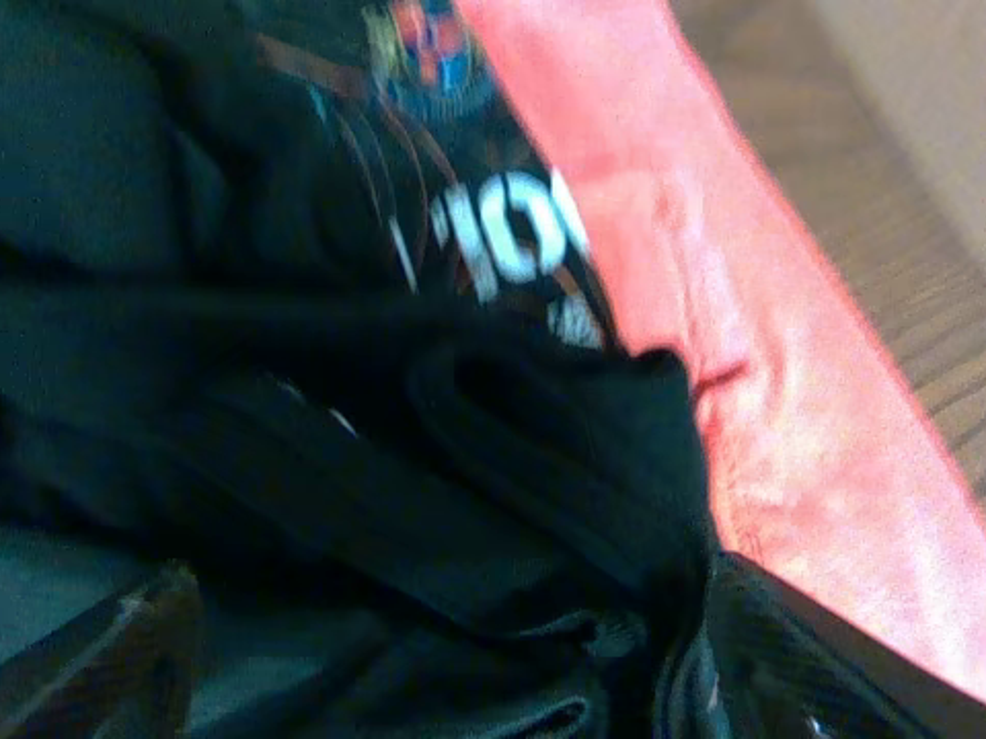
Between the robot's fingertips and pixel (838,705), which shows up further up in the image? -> The robot's fingertips are further up in the image.
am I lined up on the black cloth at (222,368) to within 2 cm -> No.
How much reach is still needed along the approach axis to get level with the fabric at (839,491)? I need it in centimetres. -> 11.7 cm along the approach axis.
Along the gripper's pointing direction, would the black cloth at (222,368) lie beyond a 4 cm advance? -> Yes.
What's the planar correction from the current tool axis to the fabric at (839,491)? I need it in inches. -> It's 5.2 in right and 2.4 in down.
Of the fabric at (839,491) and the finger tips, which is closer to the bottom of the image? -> The finger tips are nearer the bottom of the image than the fabric at (839,491).
